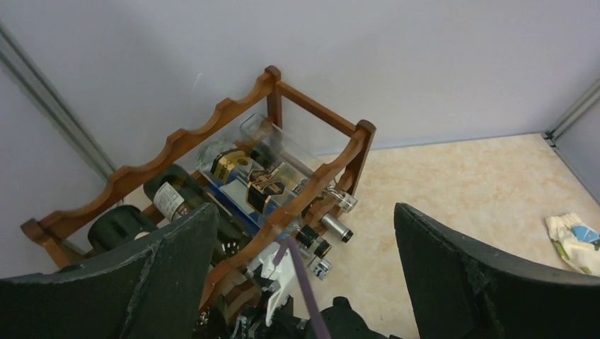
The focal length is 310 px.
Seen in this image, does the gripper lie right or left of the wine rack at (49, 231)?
right
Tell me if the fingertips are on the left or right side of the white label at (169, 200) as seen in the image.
right
